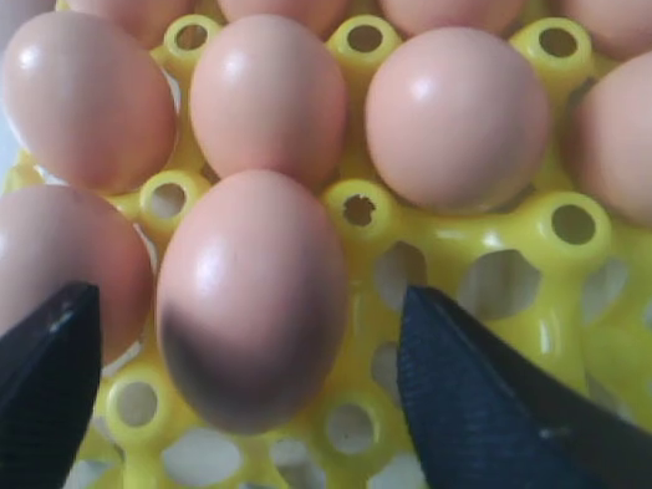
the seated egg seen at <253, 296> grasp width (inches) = 1.5
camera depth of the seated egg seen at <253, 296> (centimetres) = 11.3
